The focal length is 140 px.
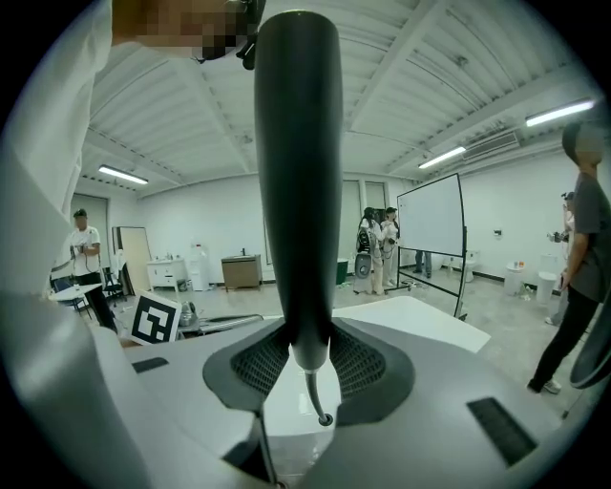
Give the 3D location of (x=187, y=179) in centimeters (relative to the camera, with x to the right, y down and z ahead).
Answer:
(-361.7, -198.4, 343.6)

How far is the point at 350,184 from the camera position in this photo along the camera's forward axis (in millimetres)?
4059

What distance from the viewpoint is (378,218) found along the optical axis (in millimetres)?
3045

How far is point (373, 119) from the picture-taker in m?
2.053

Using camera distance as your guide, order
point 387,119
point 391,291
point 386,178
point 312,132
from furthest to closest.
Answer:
point 386,178 > point 391,291 > point 387,119 > point 312,132

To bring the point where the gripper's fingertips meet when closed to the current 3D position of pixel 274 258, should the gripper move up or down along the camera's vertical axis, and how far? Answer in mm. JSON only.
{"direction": "up", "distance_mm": 46}

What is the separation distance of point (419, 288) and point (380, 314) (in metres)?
3.015

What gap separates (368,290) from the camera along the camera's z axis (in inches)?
116.18

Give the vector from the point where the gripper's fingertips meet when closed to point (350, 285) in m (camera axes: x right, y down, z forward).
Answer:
(1.117, 0.972, 3.345)

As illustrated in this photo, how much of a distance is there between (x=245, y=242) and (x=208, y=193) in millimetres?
1844

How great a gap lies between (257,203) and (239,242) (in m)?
1.156

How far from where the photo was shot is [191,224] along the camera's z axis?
3.555 metres

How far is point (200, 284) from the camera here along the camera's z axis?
3.427 meters

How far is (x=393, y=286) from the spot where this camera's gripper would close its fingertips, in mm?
3640

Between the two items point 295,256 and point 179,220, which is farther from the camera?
point 179,220

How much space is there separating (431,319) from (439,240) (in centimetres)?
204.3

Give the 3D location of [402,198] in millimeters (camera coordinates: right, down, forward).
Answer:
(1980, -951, 2587)

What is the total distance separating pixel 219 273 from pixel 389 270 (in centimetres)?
446.1

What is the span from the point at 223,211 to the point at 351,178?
3.830 metres

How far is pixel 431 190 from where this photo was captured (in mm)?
1880

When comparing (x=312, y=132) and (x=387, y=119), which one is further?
(x=387, y=119)

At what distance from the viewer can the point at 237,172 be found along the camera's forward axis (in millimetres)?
3556

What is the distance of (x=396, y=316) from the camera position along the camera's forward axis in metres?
0.600

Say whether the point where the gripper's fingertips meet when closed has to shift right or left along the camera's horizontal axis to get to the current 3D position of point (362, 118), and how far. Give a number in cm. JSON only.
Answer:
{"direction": "right", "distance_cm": 98.5}

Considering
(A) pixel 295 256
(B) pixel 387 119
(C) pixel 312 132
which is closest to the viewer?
(C) pixel 312 132

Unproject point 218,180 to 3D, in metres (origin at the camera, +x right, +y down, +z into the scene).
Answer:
(-2.549, -1.826, 3.592)
